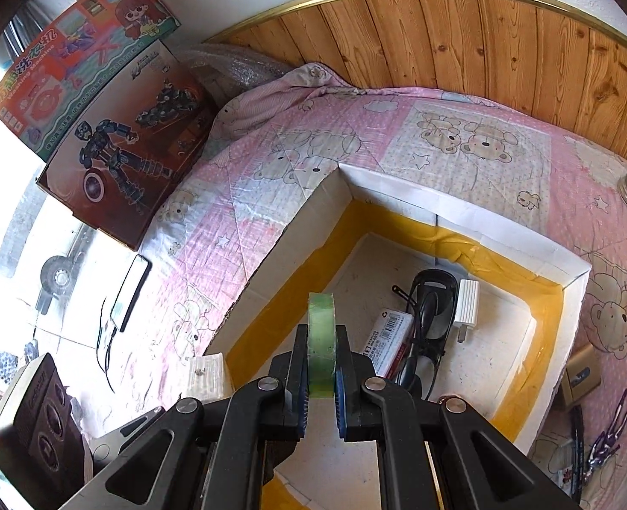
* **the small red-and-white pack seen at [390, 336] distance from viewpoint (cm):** 23.0
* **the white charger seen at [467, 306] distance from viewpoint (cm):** 20.7
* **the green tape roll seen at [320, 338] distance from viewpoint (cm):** 9.4
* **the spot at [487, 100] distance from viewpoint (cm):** 32.8
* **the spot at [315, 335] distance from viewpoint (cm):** 9.5
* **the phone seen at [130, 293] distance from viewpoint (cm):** 47.9
